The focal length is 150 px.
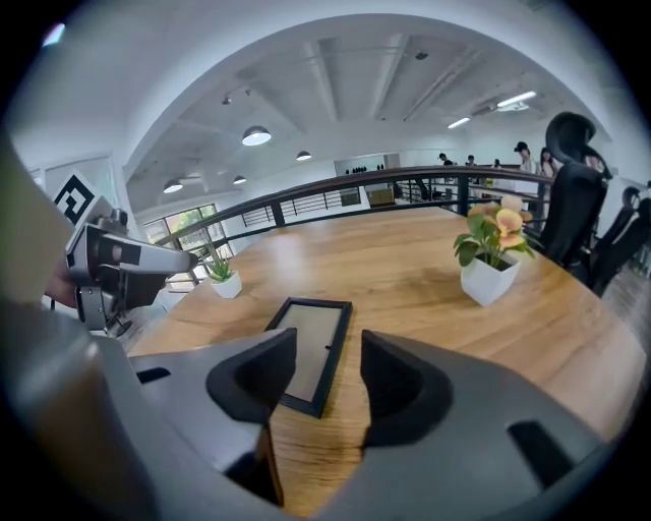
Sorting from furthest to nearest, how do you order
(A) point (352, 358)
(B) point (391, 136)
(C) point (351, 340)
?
(B) point (391, 136)
(C) point (351, 340)
(A) point (352, 358)

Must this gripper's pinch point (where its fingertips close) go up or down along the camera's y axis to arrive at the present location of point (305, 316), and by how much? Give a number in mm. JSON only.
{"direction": "down", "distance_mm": 36}

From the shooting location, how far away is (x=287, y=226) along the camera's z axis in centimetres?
89.7

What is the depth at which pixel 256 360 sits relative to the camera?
0.191 ft

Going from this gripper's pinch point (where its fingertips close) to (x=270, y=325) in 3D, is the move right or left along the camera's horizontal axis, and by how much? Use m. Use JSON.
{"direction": "left", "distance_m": 0.077}

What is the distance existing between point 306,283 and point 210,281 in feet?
1.094

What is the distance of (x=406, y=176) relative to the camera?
0.770 meters

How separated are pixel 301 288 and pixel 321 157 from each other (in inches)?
230.22

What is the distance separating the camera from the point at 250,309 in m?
0.260

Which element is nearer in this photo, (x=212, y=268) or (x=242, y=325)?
(x=242, y=325)

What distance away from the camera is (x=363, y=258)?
14.15 inches

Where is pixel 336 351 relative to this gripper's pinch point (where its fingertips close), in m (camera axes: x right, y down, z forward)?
(0.016, 0.053, 0.050)

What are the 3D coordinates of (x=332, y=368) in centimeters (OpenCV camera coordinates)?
(0.4, 11.6, 13.8)

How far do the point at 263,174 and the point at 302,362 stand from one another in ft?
20.713

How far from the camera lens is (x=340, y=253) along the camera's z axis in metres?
0.410

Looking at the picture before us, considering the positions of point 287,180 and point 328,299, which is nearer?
point 328,299

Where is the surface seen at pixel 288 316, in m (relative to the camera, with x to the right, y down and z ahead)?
(-0.060, 0.092, 0.222)

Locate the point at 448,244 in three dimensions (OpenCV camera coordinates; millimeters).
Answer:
(311, -31, 340)

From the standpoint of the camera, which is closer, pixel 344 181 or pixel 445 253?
pixel 445 253

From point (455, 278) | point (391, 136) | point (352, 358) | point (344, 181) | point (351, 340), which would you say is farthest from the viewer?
point (391, 136)

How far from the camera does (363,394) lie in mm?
115

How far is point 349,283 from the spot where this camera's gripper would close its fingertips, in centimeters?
18.4

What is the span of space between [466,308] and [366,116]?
570.2cm

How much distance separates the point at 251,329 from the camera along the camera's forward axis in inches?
8.50

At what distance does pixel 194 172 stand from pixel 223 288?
5182 millimetres

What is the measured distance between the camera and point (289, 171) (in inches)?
202.70

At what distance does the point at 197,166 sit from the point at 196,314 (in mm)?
5213
